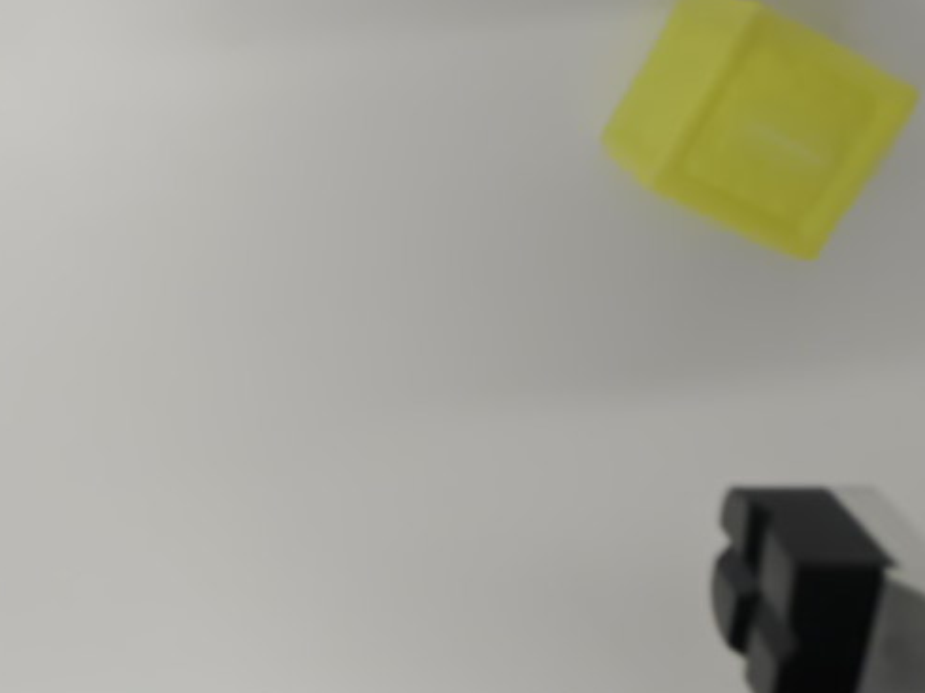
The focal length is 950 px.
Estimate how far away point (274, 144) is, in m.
0.309
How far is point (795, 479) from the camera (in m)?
0.349
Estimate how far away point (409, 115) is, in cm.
30.6
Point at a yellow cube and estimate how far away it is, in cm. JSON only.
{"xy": [762, 123], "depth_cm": 25.4}
